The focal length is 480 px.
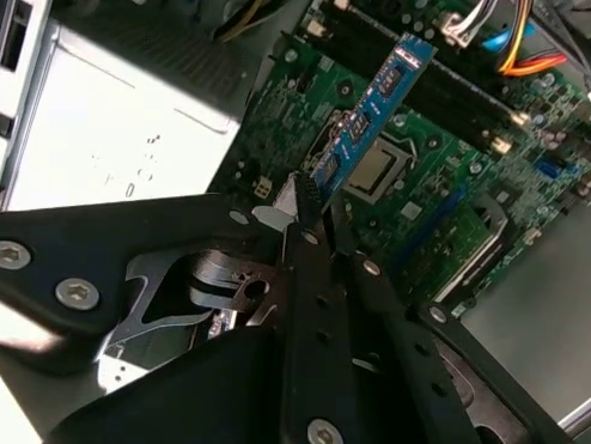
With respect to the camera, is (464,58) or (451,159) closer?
(464,58)

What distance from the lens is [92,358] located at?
0.074 metres

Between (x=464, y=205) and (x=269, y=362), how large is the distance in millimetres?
291

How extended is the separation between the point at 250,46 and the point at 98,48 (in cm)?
15.9

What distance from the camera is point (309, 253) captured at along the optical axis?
0.382 ft

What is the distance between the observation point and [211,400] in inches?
2.79

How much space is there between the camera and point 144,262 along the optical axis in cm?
9.3

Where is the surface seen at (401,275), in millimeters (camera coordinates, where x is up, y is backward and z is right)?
(-42, -373, 83)

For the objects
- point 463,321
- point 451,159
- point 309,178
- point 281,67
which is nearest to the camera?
point 309,178

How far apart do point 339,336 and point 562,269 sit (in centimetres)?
32.1

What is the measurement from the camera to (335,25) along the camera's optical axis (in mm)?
301

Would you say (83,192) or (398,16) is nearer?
(83,192)

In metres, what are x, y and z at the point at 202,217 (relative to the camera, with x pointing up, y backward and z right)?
(0.001, -0.113, -0.022)

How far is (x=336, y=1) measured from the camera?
0.285 m

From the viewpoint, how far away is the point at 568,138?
0.332m

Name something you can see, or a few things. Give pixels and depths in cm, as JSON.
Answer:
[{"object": "green motherboard", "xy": [285, 93], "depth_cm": 33.1}, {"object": "processor socket", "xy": [381, 175], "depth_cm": 35.4}]

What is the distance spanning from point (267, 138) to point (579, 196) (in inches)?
9.18

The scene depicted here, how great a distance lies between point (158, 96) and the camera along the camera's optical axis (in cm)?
19.0
